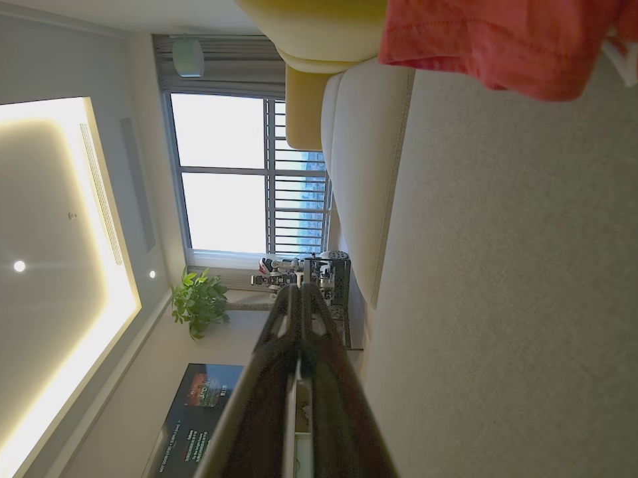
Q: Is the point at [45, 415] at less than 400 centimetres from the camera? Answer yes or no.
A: yes
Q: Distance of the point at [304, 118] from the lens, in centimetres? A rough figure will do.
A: approx. 290 centimetres
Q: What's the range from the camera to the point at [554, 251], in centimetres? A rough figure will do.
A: approx. 16 centimetres
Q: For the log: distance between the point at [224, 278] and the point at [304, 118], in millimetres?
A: approx. 2523 millimetres
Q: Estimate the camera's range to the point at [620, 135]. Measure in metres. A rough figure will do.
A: approx. 0.13 metres
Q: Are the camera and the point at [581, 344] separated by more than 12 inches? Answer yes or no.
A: no
